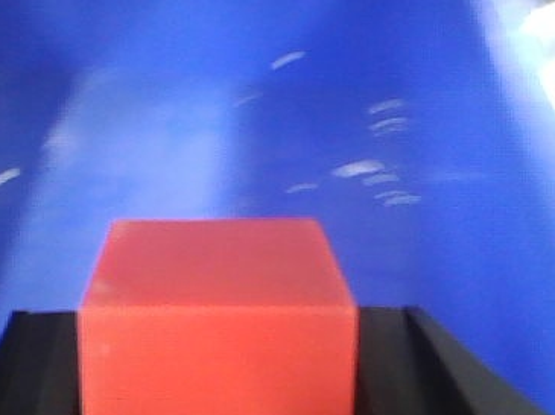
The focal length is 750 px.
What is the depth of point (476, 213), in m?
0.357
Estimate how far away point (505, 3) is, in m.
0.356
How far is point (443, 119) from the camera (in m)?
0.424
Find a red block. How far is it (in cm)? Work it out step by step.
Pixel: (216, 374)
Opposite edges: (79, 380), (355, 380)
Apparent span = 355 - 79 = 276 px
Real span ≈ 3.5 cm
Distance from the camera = focal length · real span / apparent span = 750 · 3.5 / 276 = 9.5 cm
